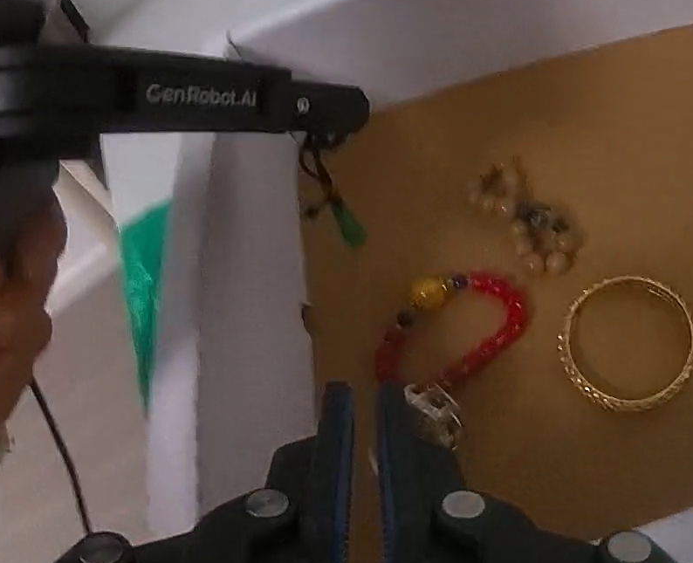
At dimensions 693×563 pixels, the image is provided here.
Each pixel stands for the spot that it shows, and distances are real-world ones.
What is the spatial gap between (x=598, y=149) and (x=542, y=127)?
0.128 feet

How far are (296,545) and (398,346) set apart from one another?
19.1 centimetres

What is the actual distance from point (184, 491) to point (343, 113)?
5.56 inches

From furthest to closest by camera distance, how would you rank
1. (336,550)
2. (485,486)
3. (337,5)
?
(337,5) > (485,486) > (336,550)

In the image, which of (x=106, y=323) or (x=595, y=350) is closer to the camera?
(x=595, y=350)

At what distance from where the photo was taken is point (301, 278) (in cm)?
30.1

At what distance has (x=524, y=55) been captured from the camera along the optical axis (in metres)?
0.320

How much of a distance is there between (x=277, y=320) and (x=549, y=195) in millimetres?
160

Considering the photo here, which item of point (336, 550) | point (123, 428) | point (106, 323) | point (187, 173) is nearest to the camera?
point (336, 550)

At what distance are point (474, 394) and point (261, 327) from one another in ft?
0.331

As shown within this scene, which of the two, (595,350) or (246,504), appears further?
(595,350)

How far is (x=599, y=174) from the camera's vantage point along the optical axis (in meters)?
0.270

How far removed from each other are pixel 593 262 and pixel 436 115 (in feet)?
0.481

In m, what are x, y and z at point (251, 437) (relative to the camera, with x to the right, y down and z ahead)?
(-0.036, 0.060, 0.197)

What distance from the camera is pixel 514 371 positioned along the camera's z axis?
0.236 meters

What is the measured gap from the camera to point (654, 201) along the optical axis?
249mm

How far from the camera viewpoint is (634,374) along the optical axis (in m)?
0.211

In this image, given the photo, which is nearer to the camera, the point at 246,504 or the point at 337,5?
the point at 246,504

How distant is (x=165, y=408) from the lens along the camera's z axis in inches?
6.87

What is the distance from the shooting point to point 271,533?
0.074 meters

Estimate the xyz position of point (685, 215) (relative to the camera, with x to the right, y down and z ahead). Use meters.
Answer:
(0.177, -0.033, 0.239)

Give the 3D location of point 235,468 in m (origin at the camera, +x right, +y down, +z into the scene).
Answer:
(-0.039, 0.066, 0.179)

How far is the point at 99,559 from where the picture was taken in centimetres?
6.4
